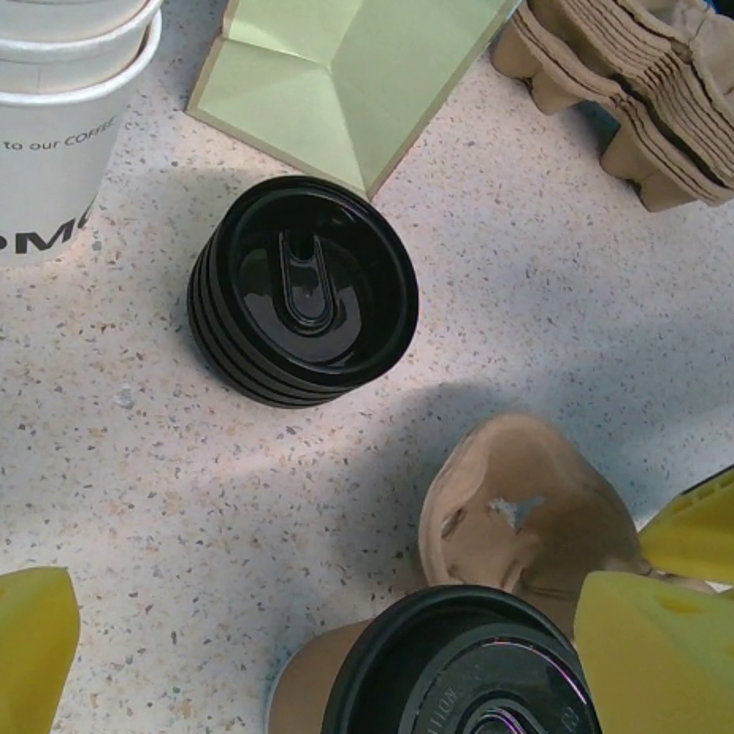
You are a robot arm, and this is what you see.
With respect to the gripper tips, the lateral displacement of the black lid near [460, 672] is 3.5 cm right.
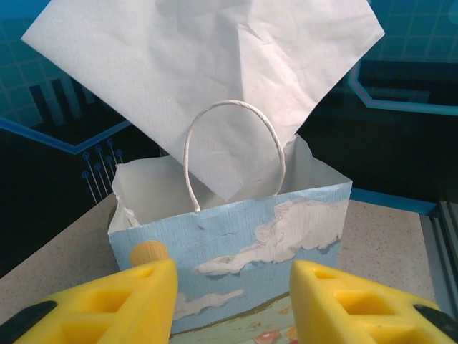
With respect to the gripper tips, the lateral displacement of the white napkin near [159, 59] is 5.8 cm left.
